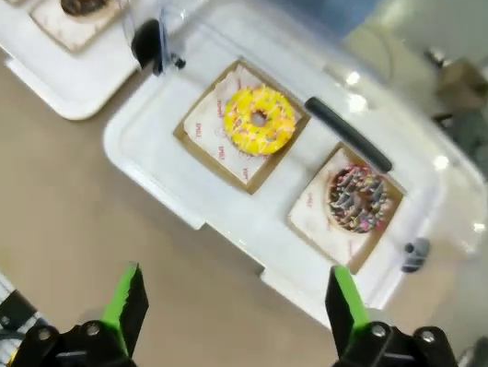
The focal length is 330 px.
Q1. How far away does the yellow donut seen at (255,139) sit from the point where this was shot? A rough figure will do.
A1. 0.42 m.

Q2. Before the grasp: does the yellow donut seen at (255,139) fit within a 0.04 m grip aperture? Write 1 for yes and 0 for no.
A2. 0

